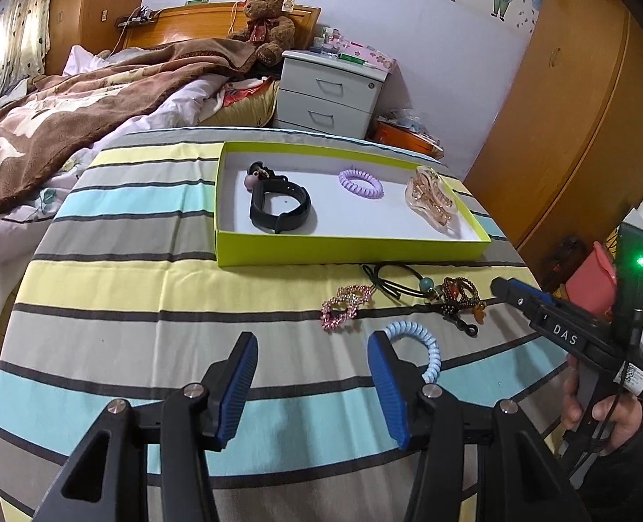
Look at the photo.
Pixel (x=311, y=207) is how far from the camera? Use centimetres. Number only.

26.5

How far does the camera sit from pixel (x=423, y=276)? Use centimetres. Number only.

24.1

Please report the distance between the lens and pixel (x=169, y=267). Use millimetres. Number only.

181

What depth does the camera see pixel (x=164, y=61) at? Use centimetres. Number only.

81.6

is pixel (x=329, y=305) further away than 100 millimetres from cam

yes

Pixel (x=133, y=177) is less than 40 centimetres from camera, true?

yes

